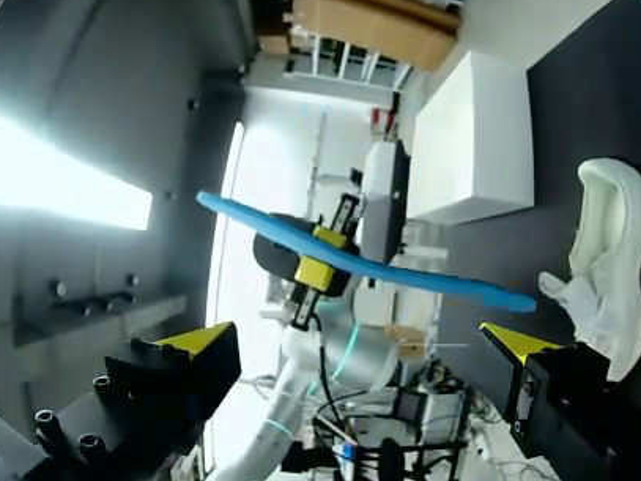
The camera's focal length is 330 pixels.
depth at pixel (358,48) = 4.55 meters
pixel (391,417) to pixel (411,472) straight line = 0.63 meters
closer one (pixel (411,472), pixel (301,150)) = pixel (411,472)
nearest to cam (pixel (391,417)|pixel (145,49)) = pixel (391,417)
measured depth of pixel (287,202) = 5.16 meters
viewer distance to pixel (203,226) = 5.05 meters
